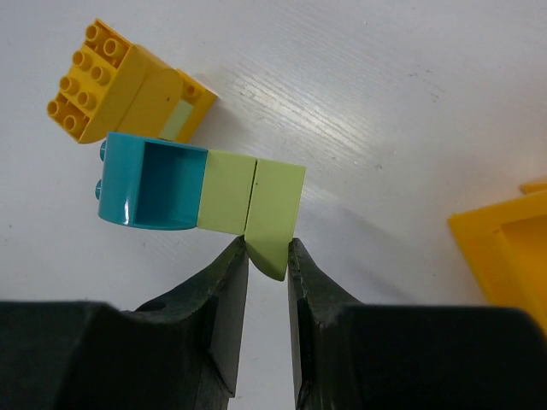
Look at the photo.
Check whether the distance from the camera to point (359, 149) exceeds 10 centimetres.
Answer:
yes
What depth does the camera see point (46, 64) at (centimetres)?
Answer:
~31.7 centimetres
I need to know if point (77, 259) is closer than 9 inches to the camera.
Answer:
no
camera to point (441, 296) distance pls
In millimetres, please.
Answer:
~221 millimetres
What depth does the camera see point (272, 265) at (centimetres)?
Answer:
~10.8 centimetres
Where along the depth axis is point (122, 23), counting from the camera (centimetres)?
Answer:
~29.0 centimetres
